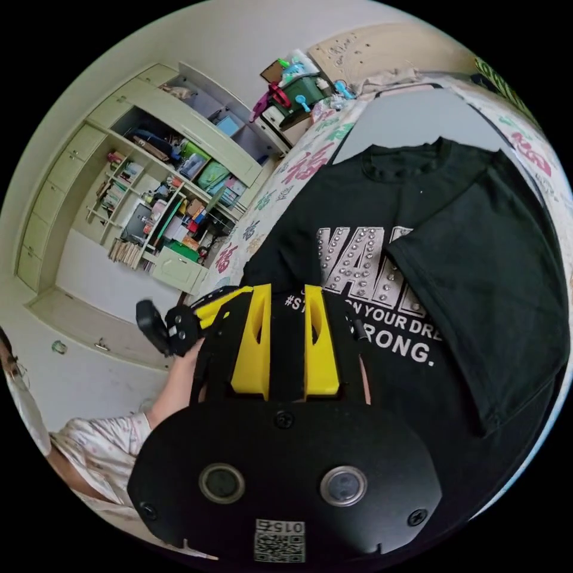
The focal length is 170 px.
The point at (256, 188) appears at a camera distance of 287.4 centimeters.
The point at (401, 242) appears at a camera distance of 20.9 centimeters.
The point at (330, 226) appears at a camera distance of 35.5 centimeters.
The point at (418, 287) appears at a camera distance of 17.9 centimeters.
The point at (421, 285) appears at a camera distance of 17.7 centimeters.
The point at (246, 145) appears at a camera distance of 258.1 centimeters.
